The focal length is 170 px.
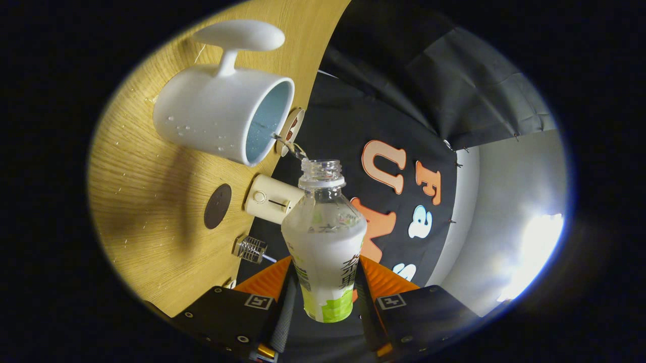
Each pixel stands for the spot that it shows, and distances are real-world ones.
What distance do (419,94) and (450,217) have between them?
3.643ft

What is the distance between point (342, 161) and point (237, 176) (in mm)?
584

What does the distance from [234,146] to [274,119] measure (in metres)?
0.059

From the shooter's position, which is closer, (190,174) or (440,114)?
(190,174)

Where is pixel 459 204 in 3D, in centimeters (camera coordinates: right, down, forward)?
(131.9, 18.6, 125.2)

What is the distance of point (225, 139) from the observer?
6.2 cm

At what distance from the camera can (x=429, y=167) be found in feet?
3.343

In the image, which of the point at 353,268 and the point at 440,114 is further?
the point at 440,114

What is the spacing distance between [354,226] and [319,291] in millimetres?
73

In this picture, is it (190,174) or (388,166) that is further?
(388,166)

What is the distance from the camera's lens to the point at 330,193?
0.331 ft

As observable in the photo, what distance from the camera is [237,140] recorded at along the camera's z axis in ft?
0.205

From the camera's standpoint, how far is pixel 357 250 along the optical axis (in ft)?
0.332

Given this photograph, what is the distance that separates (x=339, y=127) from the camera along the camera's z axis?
815 mm

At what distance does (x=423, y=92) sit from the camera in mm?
757

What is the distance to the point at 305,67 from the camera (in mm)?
290

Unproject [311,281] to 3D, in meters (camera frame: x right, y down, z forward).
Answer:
(-0.011, 0.080, 0.105)

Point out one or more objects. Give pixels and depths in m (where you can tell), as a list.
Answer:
- round button (259, 197): 0.343 m
- white mug (221, 111): 0.054 m
- wooden table (151, 201)
- dark round coaster (217, 206): 0.209 m
- clear plastic bottle (326, 242)
- round wooden disc (291, 130)
